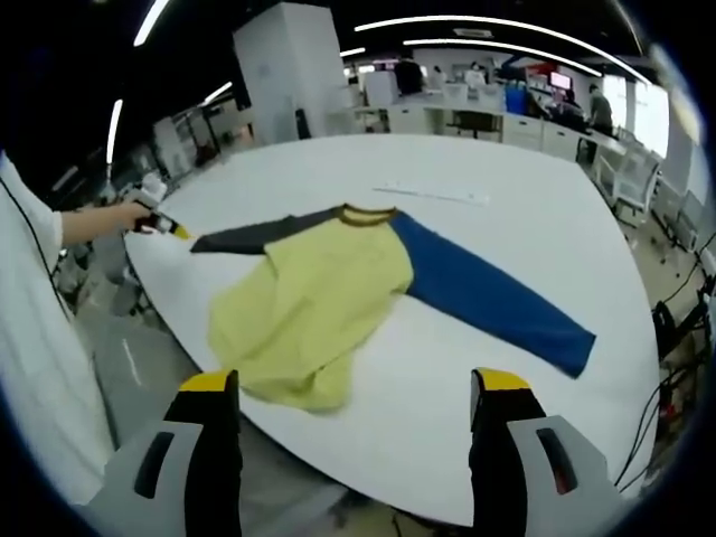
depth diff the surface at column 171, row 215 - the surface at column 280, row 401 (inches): 27
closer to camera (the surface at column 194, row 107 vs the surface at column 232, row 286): surface at column 232, row 286
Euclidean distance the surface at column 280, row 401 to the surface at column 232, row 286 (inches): 10
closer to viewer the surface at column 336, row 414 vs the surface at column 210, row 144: surface at column 336, row 414
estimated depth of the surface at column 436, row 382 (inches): 10
